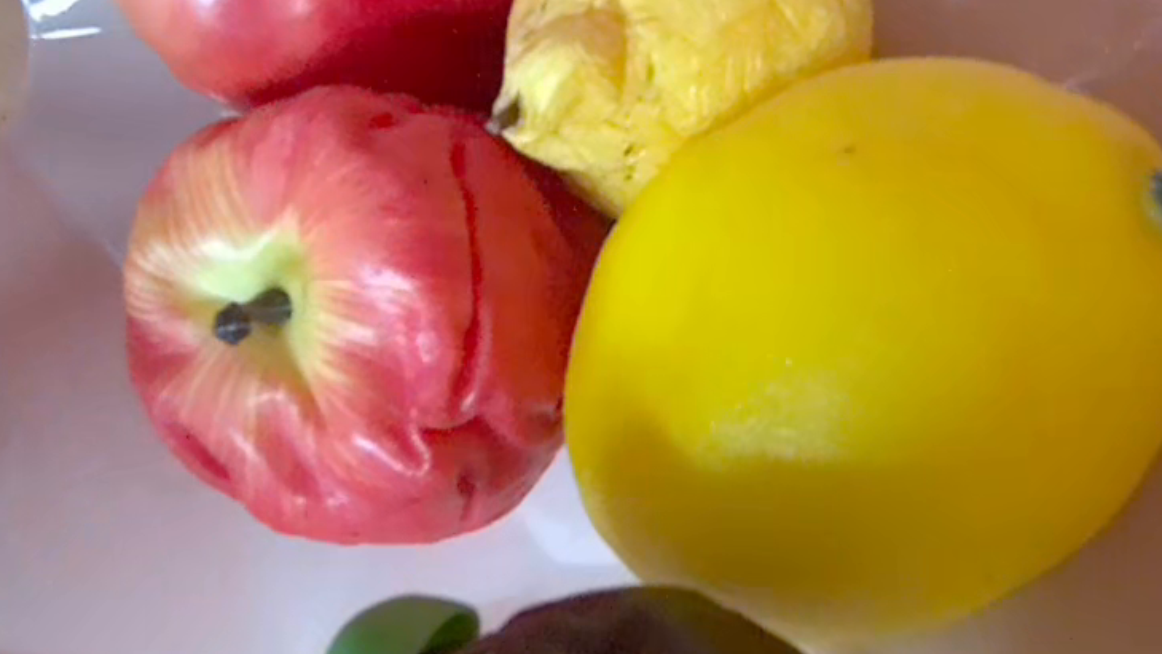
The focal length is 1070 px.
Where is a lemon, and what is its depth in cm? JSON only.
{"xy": [901, 295], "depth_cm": 10.9}
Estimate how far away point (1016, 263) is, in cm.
10.7
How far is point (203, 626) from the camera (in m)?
0.186
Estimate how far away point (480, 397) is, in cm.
14.2
